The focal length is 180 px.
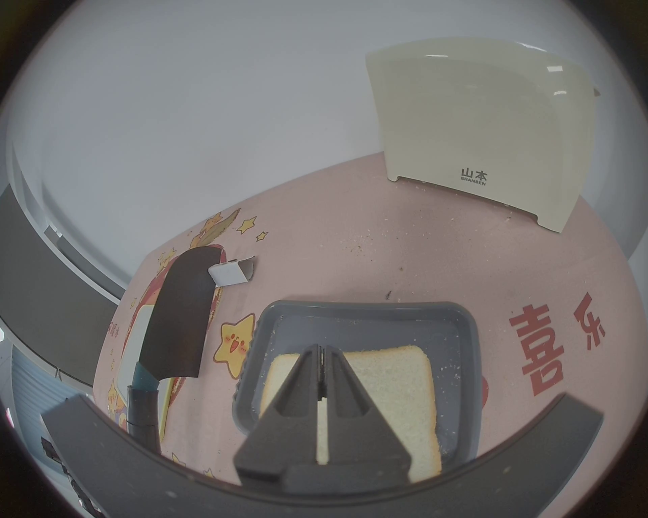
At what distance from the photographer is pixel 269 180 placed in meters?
0.336

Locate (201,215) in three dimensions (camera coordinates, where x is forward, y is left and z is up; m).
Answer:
(0.398, 0.321, 0.116)

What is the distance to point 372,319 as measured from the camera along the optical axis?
117 mm

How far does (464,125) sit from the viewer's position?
0.101 metres

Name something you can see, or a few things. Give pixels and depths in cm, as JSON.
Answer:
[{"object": "grey tray", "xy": [471, 350], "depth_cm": 7.5}]

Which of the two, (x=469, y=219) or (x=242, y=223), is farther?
(x=242, y=223)

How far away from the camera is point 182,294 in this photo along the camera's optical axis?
0.498 ft

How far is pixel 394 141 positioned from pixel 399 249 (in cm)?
12.6

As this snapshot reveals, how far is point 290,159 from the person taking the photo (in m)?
0.302

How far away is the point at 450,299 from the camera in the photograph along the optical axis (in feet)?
0.355

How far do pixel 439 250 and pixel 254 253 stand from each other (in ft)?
0.689

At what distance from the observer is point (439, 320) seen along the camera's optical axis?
0.099m

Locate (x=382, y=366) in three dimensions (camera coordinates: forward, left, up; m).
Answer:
(0.088, -0.033, -0.061)

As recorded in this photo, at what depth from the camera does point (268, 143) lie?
277 millimetres

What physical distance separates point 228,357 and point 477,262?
0.765 ft

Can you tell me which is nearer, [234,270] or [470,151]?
[470,151]

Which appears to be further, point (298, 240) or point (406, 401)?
point (298, 240)

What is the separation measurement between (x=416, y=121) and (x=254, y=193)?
0.331 m
